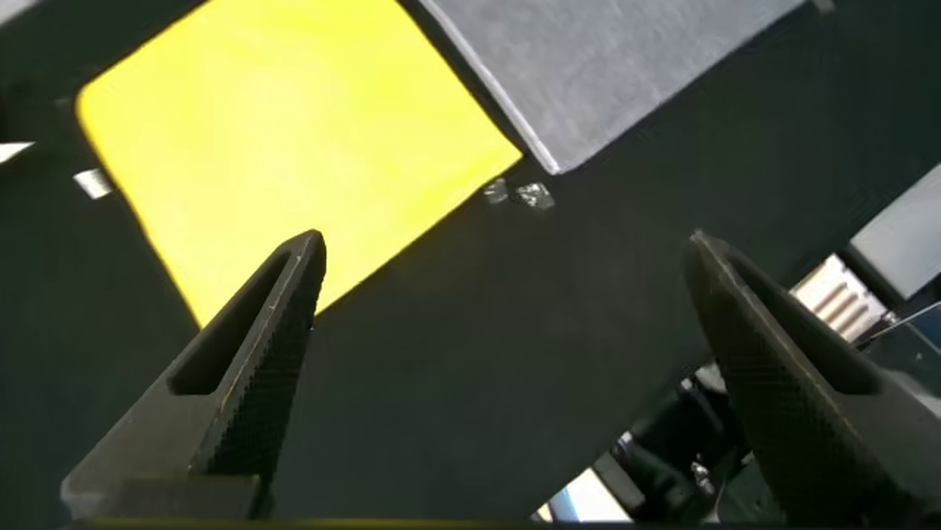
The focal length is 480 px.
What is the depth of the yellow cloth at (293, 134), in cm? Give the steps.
True size ≈ 28.1 cm
Edge pixels: (149, 236), (426, 41)
Size in the image = √((426 - 149)² + (236 - 41)²) = 339 px
Depth = focal length × true size / size in the image = 480 × 28.1 / 339 = 39.8 cm
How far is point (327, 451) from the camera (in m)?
0.37
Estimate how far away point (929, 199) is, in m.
0.40
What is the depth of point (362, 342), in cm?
38.0
